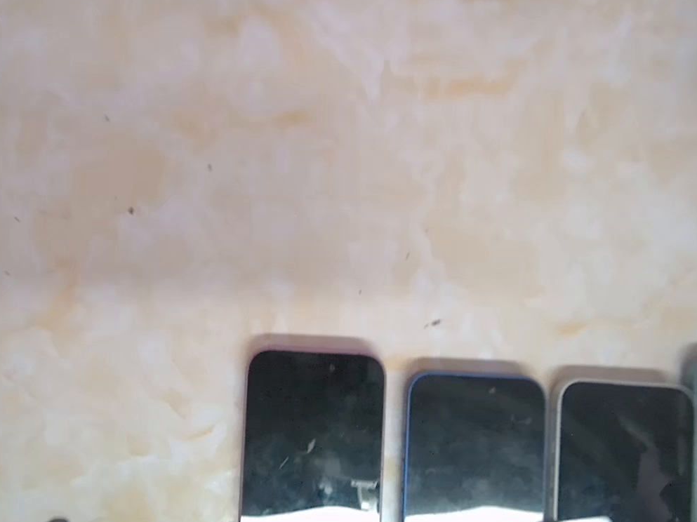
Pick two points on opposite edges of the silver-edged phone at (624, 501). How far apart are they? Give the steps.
True span: about 7.1 cm
Edges: (553, 500), (690, 503)
Span in pixels = sqrt((690 - 553)^2 + (503 - 500)^2) = 137 px
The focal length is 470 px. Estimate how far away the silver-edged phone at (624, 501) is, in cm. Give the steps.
Distance from the camera = focal length * true span / span in pixels = 470 * 7.1 / 137 = 24.4 cm
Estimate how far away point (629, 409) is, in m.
0.24
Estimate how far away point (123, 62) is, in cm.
25.6
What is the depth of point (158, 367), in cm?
24.7
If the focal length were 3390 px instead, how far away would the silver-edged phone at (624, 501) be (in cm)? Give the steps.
Distance from the camera = focal length * true span / span in pixels = 3390 * 7.1 / 137 = 175.7 cm
